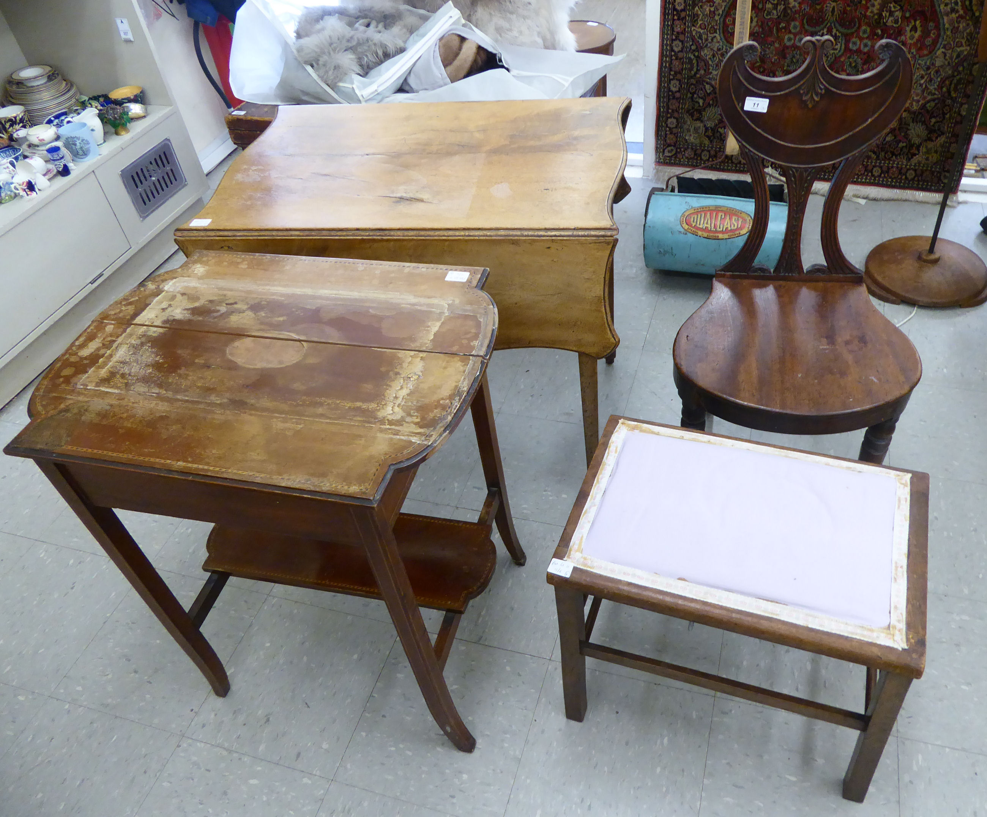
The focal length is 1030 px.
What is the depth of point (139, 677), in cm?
189.2
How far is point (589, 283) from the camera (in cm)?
175.8
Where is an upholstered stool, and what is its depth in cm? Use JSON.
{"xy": [752, 565], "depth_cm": 145.1}
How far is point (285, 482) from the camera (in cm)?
132.9
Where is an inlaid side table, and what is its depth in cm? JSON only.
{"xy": [447, 204], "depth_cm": 181.9}
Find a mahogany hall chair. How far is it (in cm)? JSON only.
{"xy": [792, 306], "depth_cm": 186.2}
